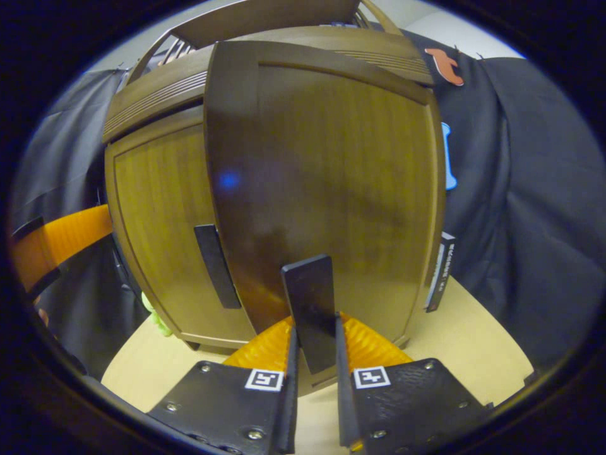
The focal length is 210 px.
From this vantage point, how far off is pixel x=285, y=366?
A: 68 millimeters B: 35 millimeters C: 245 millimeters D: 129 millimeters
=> A
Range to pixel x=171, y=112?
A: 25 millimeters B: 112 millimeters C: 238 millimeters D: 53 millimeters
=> B
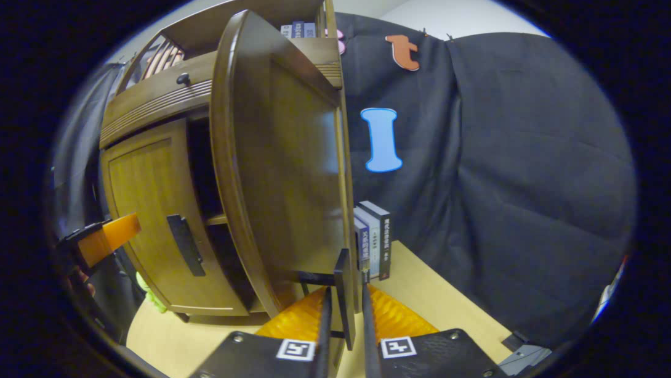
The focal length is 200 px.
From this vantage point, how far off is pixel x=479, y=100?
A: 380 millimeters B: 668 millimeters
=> B
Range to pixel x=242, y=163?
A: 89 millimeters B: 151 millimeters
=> A
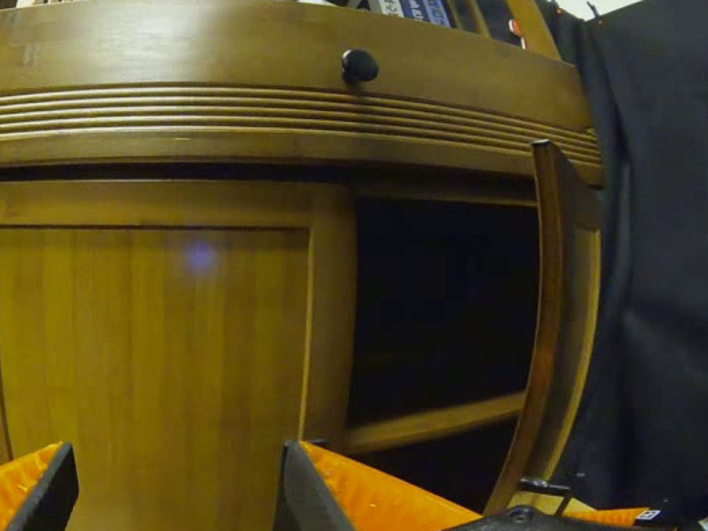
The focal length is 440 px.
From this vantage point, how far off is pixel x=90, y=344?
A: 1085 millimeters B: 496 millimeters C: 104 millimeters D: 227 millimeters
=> D
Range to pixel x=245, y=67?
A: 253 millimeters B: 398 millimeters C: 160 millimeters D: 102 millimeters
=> A
